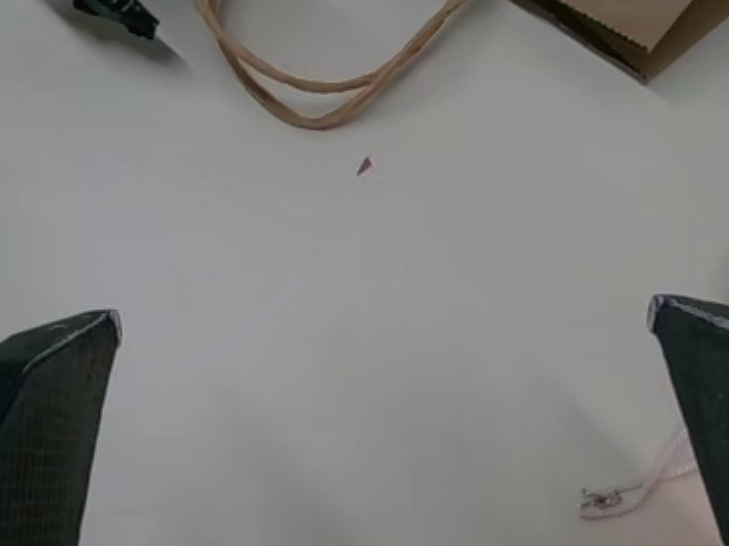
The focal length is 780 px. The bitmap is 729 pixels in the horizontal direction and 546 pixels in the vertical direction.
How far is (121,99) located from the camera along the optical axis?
0.24 meters

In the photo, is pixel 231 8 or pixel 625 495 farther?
pixel 231 8

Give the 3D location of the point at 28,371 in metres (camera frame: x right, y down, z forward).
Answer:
(-0.032, 0.010, 0.073)

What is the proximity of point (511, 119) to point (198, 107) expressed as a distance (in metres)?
0.10

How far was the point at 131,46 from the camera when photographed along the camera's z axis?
0.837ft

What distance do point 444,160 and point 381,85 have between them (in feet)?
0.11

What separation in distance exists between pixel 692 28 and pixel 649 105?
0.116 feet

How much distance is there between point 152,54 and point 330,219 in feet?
0.29

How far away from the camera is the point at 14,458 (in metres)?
0.07

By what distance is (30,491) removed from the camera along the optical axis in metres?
0.07

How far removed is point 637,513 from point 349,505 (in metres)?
0.07

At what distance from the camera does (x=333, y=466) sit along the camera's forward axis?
19.0 centimetres

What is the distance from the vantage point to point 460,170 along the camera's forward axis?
9.20 inches

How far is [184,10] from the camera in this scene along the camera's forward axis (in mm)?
263

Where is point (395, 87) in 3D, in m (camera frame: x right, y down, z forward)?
(0.010, -0.059, 0.248)

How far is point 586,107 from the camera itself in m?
0.24

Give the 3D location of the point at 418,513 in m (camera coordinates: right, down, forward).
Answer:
(0.013, 0.056, 0.185)

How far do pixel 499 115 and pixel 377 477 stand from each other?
0.12m

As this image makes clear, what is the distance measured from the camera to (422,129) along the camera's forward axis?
0.790 ft

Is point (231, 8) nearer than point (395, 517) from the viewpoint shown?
No

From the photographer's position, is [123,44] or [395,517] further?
[123,44]
